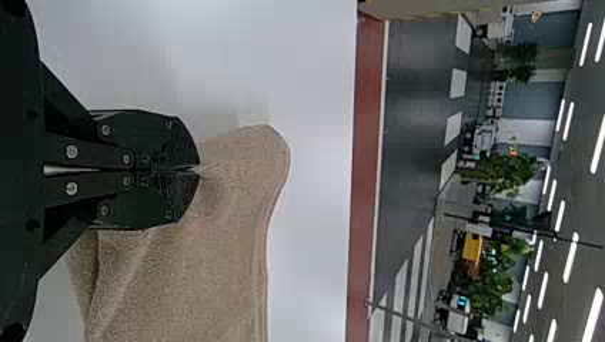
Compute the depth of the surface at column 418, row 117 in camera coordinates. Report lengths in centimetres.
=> 418.5 cm.
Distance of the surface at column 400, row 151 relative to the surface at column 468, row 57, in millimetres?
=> 4786 mm.
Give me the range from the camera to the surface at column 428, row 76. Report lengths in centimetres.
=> 435.3 cm.
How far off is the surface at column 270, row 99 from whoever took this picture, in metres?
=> 0.333 m.
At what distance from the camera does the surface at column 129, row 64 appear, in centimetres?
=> 20.9 cm.
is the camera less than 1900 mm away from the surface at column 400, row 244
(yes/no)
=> No.
